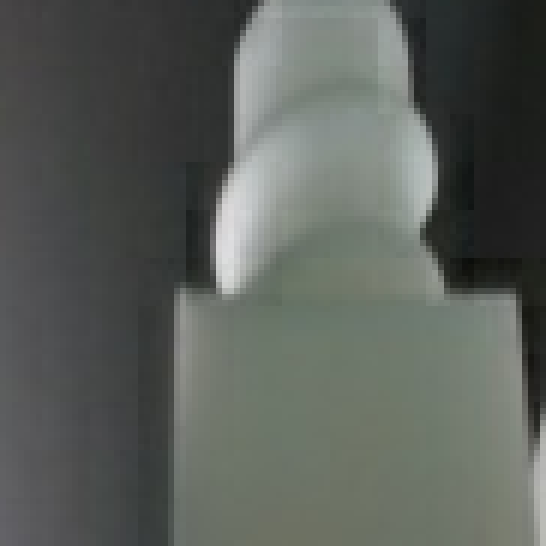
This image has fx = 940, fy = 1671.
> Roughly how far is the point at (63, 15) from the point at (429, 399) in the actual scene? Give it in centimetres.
11.3 centimetres
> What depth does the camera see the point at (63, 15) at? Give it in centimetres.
17.4 centimetres
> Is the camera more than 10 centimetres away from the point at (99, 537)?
yes
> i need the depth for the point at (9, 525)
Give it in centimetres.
20.6 centimetres
